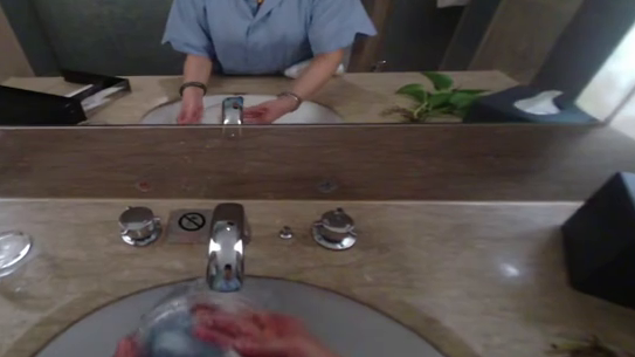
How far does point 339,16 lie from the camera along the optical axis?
822 mm

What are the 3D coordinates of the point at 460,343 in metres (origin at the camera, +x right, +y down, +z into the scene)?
(0.139, 0.222, 0.521)

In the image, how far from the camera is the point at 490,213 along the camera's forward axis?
682 millimetres

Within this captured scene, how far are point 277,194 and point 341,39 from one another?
549 millimetres

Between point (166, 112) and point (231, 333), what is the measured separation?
2.150 ft

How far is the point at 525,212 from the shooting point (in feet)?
2.279

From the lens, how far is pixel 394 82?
1043 millimetres

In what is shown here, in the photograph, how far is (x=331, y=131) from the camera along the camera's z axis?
0.516m

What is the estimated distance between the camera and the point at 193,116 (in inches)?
31.87

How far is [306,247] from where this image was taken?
58.3 centimetres

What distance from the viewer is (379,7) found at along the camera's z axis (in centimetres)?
208.6

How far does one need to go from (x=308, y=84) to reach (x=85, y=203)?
1.879 feet

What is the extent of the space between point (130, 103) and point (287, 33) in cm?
46.5

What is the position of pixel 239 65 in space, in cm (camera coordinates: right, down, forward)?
(-20.0, -39.8, 93.6)

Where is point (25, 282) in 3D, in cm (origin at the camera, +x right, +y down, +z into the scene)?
(-37.8, 18.8, 46.7)

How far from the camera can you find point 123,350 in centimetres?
41.6

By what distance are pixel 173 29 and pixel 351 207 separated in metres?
0.728
